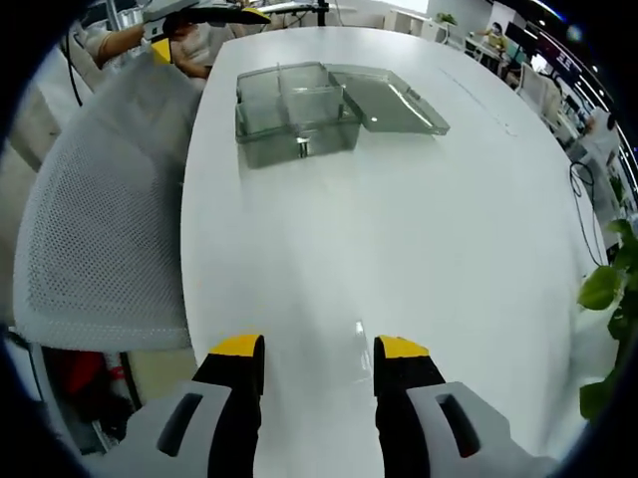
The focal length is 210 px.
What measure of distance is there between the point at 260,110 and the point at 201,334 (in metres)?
0.216

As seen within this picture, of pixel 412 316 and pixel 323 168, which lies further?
pixel 323 168

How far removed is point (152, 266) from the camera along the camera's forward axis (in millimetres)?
143

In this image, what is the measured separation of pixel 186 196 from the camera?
187mm

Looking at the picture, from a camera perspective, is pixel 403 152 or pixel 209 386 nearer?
pixel 209 386

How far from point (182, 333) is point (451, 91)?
57.8cm

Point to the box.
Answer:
[295, 119]

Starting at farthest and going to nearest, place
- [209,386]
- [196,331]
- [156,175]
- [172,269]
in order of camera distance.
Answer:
[156,175] > [172,269] > [196,331] > [209,386]

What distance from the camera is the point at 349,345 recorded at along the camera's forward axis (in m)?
0.141

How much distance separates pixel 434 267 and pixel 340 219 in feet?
0.301

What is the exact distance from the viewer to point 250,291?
0.155m

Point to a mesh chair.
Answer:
[100, 209]

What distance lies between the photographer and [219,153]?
20.7cm

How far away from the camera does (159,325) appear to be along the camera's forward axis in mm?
125

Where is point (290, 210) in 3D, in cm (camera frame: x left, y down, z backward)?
(2.5, -2.9, -18.0)

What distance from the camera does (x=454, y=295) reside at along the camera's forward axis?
0.152m

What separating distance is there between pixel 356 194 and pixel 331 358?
139 mm

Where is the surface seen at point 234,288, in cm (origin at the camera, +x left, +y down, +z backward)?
(6.7, 3.5, -15.5)

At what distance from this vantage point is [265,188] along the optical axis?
0.188 meters
